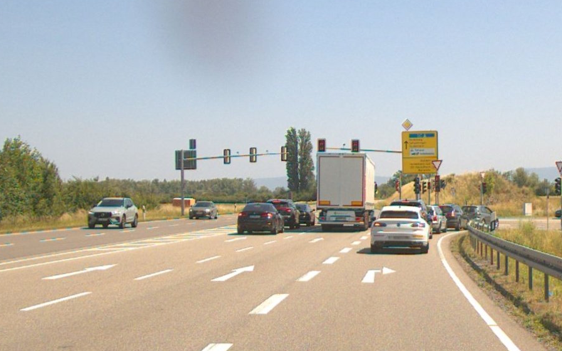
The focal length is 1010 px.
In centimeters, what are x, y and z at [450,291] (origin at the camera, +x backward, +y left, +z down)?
(-1779, -301, 196)

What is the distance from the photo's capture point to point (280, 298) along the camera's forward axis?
53.2 ft

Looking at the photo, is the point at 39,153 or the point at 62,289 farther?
the point at 39,153

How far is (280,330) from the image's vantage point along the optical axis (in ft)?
40.5

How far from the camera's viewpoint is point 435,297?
16.6m

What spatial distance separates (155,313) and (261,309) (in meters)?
1.51

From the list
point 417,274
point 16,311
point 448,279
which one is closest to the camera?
point 16,311

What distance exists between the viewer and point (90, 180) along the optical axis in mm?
75657

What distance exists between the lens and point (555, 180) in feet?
221

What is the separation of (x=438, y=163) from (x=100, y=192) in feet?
80.5

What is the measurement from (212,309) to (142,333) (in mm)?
2757

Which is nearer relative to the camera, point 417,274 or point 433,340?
point 433,340

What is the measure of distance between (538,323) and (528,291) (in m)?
4.93

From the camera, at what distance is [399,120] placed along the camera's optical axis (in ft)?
243

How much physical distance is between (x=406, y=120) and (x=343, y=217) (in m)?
22.9

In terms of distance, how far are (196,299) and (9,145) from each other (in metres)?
46.4

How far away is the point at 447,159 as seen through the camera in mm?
71644

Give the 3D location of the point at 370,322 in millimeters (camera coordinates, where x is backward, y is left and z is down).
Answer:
(-13058, -1158, 1821)

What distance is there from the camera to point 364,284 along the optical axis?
19.0 m

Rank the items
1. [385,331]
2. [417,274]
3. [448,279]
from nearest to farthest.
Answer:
[385,331], [448,279], [417,274]

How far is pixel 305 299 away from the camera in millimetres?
16172

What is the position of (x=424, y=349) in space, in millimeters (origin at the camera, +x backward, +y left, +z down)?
(-10549, -1514, 1750)
